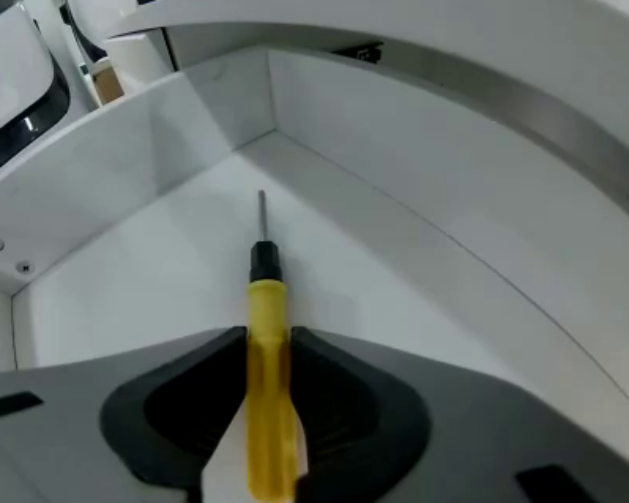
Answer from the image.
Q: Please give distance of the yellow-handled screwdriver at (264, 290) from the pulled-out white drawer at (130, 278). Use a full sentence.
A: The vector from the yellow-handled screwdriver at (264, 290) to the pulled-out white drawer at (130, 278) has a length of 80 mm.
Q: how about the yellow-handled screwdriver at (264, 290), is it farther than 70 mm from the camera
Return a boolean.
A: true
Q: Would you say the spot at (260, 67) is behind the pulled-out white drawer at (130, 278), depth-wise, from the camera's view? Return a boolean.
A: true
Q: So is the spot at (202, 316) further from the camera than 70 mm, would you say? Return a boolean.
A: true
